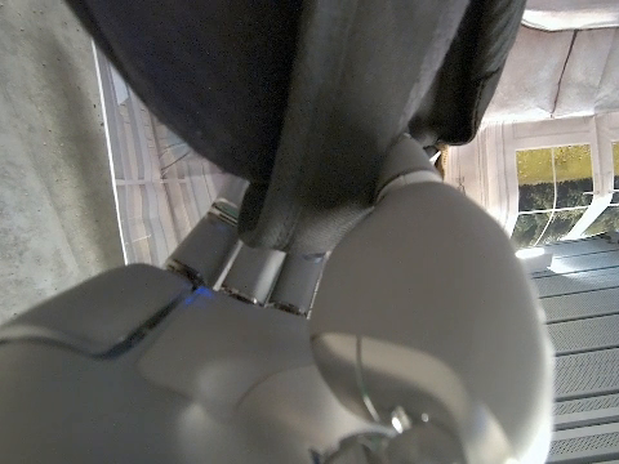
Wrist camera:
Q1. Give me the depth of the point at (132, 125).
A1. The point at (132, 125) appears at a camera distance of 0.551 m.

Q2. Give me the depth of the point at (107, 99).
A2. The point at (107, 99) appears at a camera distance of 0.499 m.

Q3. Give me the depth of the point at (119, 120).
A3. The point at (119, 120) appears at a camera distance of 0.523 m.

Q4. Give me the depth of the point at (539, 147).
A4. The point at (539, 147) appears at a camera distance of 0.603 m.

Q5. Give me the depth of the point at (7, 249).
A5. The point at (7, 249) appears at a camera distance of 0.438 m.

